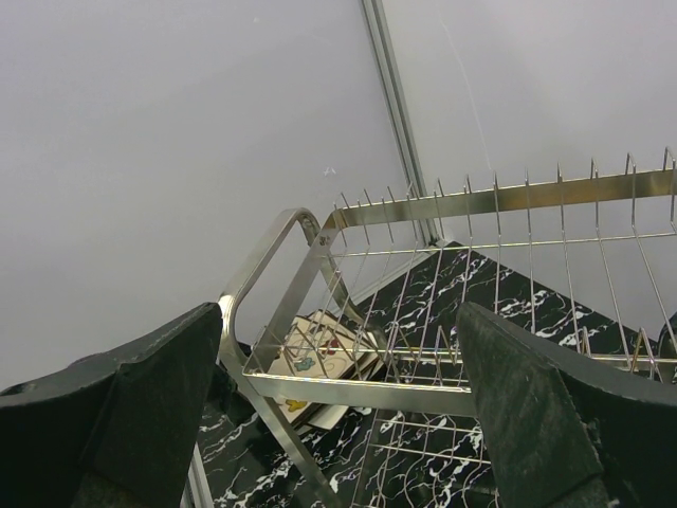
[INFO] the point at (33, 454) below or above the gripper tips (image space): below
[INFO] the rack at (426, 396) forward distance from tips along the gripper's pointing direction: 0.027m
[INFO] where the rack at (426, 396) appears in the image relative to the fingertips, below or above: below
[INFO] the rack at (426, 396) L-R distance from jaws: 0.059m to the right
